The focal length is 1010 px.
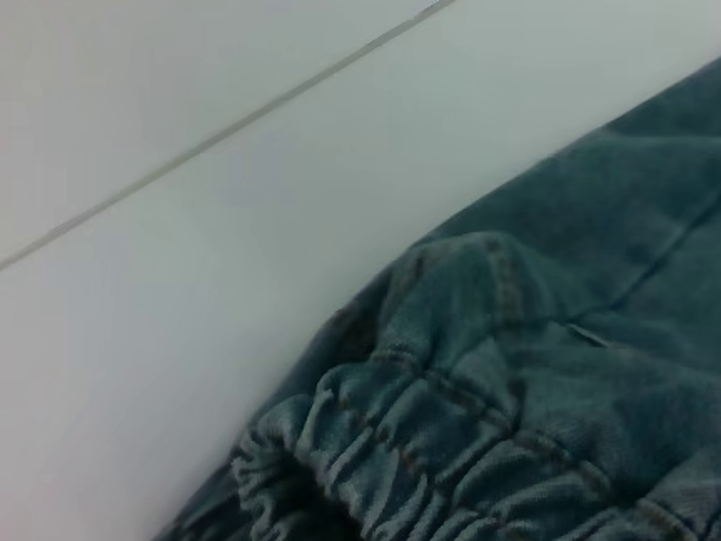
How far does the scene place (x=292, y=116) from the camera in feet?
1.27

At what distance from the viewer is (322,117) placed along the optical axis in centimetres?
38.7

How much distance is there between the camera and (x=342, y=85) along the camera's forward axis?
1.307ft

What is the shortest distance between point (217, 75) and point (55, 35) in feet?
0.25

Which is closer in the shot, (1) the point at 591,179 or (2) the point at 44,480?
(2) the point at 44,480

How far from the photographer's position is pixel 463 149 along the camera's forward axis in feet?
1.23

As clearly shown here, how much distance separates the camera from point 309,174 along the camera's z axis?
369 mm

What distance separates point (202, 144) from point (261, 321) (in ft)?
0.28

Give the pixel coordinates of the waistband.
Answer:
(468, 501)

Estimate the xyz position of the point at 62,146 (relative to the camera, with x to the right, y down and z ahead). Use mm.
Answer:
(-112, -47, 379)

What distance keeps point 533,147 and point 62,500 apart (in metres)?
0.20

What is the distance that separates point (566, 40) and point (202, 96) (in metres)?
0.15

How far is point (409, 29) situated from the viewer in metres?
0.42

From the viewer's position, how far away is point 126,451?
0.979ft

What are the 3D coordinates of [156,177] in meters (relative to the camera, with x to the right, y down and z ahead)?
(-0.075, -0.034, 0.368)

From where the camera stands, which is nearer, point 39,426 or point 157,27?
point 39,426

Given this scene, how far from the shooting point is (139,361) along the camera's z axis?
318mm

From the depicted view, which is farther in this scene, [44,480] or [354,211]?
[354,211]
